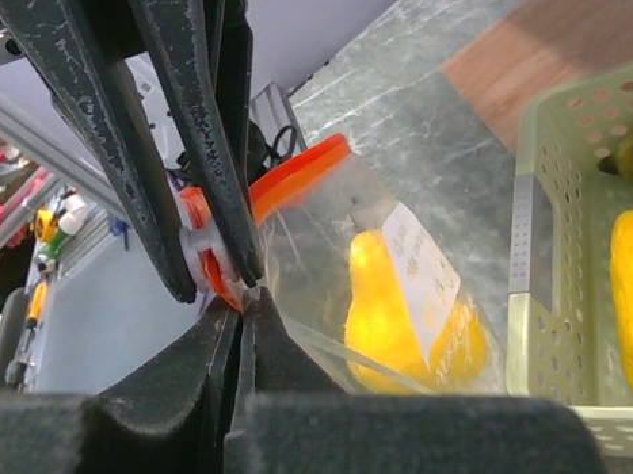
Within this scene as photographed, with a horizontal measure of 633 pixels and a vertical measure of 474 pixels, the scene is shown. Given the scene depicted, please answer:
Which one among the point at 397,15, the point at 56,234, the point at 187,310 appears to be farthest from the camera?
the point at 56,234

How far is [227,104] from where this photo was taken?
14.5 centimetres

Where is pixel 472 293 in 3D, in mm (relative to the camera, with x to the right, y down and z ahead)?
(111, 40, 437)

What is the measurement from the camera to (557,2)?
20.99 inches

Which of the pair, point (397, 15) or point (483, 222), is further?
point (397, 15)

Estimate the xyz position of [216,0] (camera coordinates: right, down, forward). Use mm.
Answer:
(-24, -55, 135)

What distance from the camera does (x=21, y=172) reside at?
1.437 m

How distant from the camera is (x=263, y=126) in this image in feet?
2.570

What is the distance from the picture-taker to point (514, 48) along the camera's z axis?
538mm

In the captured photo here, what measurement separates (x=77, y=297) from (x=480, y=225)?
0.654 metres

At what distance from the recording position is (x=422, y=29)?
674 mm

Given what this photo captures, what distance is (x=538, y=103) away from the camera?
37.8 cm

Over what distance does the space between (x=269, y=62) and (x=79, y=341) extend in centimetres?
47.5

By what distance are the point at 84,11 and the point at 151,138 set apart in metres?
0.027

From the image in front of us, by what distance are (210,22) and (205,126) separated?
0.117 feet

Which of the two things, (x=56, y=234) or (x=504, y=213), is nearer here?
(x=504, y=213)

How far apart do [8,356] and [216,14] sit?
97.2 cm

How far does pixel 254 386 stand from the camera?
83 millimetres

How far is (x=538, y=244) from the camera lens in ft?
1.091

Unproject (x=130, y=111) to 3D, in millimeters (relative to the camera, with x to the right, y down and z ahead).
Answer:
(-37, -25, 113)

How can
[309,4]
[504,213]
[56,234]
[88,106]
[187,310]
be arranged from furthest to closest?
[56,234], [309,4], [187,310], [504,213], [88,106]

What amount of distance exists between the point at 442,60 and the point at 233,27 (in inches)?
19.80

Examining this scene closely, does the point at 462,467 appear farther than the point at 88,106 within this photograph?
No
